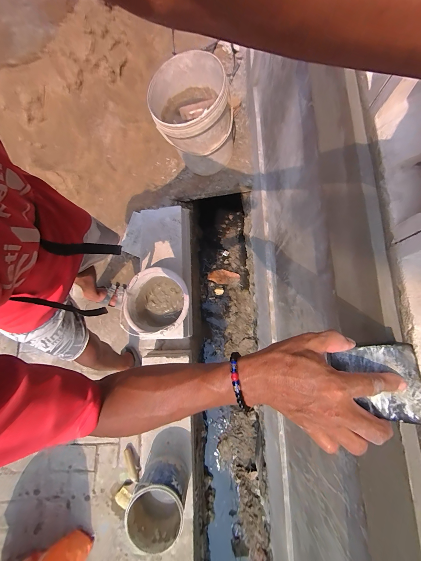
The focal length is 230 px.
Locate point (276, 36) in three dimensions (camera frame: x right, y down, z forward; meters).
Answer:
(0.030, -0.112, 0.106)

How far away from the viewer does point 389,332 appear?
0.275m

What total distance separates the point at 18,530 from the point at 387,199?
5.254ft

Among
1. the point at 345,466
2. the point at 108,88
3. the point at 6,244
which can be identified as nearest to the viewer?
the point at 6,244

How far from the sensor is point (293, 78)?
56.6 cm

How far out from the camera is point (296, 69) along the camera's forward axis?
53.7 cm

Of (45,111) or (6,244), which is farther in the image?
(45,111)

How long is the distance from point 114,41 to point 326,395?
5.284 ft

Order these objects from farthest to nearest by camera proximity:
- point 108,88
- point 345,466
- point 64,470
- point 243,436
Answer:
point 243,436 → point 108,88 → point 64,470 → point 345,466

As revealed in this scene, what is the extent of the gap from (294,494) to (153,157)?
4.812 feet

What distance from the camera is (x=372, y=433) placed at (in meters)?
0.208

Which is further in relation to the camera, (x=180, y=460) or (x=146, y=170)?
(x=146, y=170)

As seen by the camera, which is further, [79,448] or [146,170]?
[146,170]

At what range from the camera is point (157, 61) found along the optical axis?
45.08 inches

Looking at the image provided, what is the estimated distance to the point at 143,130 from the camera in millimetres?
1184

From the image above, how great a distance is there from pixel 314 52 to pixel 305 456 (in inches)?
29.25

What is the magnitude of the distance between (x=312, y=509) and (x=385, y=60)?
79.1 cm

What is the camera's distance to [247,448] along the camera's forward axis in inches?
49.72

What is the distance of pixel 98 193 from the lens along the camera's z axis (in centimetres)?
124.7

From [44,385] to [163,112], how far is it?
1.088 metres

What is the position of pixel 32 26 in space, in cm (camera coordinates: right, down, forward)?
(-100.0, -142.9, 129.1)

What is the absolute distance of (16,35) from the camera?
1.307 metres

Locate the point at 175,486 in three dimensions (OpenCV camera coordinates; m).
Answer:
(-0.109, 0.649, 0.723)
